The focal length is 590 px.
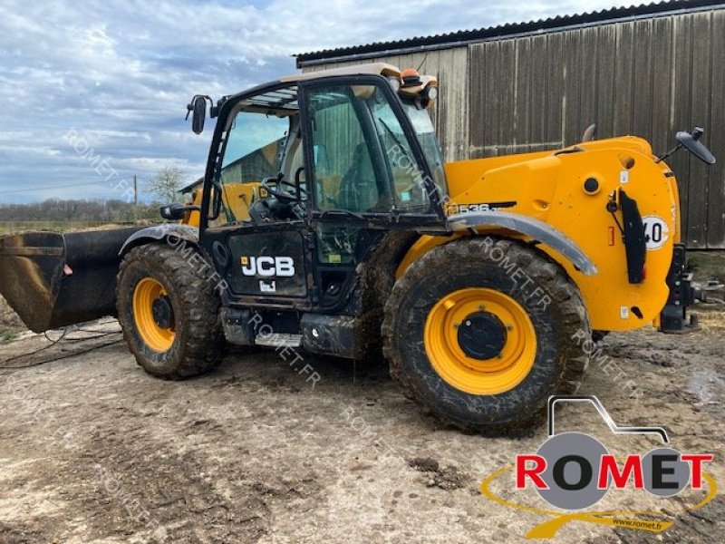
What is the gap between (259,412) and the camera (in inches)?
171

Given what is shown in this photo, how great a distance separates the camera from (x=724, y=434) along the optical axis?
11.9 ft

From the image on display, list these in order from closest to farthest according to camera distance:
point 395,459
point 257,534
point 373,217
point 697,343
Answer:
point 257,534, point 395,459, point 373,217, point 697,343

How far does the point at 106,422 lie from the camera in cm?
429

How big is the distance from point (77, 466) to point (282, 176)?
2698 mm

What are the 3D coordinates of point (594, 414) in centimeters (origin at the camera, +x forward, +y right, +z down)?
(395, 155, 95)

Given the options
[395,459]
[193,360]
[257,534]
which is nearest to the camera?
[257,534]

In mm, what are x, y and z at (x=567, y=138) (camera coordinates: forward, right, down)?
(10805, 3742, -2437)

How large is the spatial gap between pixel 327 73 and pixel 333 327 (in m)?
1.82

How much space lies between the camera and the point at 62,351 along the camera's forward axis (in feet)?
21.6

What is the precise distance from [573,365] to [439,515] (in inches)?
47.5

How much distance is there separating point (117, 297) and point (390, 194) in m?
2.98

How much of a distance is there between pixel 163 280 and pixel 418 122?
253 centimetres

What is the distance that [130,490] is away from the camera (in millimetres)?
3240

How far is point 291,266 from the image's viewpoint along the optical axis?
4.52 metres

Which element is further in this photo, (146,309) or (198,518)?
(146,309)

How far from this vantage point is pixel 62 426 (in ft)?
13.9

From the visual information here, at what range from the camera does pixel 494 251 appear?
11.9 feet

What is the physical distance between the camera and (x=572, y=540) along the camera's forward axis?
8.61 feet

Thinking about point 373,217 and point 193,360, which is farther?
point 193,360

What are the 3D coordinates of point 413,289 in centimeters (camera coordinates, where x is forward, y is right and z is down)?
(380, 33, 11)

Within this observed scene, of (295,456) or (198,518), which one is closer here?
(198,518)

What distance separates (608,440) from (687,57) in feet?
28.7
